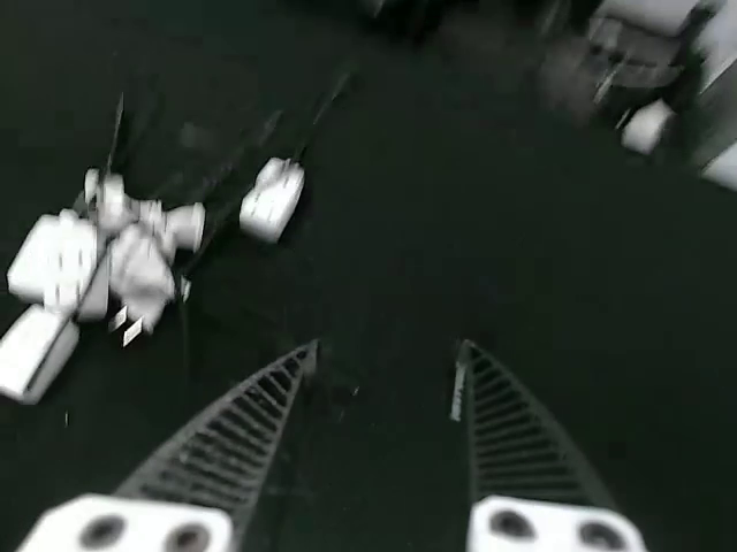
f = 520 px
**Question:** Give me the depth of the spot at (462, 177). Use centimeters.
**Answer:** about 39 cm

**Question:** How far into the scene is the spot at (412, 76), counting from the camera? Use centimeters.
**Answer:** about 42 cm

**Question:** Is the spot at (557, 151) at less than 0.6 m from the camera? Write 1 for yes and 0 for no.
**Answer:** 1

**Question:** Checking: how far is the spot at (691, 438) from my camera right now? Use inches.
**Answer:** about 13 in

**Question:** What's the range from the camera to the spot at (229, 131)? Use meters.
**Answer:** about 0.38 m

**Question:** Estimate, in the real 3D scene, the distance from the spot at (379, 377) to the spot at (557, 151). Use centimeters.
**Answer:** about 23 cm

